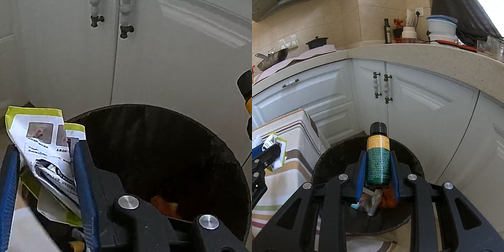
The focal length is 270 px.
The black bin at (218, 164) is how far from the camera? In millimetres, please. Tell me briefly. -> It's 362mm away.
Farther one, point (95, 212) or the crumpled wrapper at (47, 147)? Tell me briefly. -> I think the crumpled wrapper at (47, 147).
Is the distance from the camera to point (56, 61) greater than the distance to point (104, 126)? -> yes
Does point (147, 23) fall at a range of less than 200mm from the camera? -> no
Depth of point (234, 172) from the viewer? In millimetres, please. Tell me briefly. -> The camera is 336mm from point (234, 172).
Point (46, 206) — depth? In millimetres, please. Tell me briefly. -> Depth: 119mm.
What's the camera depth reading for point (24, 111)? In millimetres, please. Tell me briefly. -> It's 120mm away.
